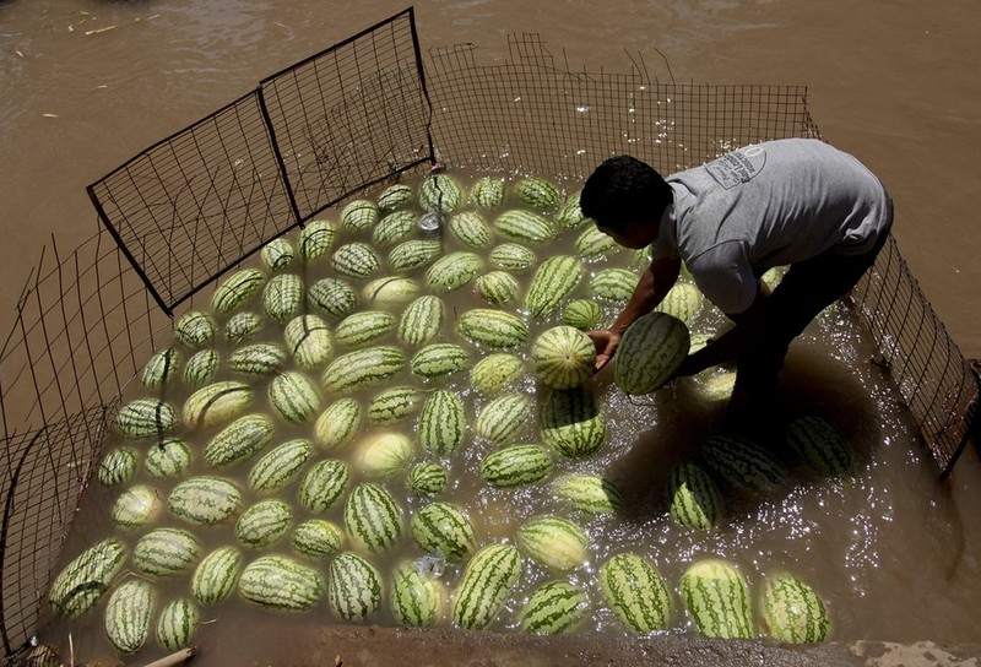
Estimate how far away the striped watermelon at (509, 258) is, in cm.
482.2
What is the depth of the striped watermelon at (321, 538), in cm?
357.0
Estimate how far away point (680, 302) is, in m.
4.355
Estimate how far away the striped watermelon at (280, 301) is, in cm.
480.5
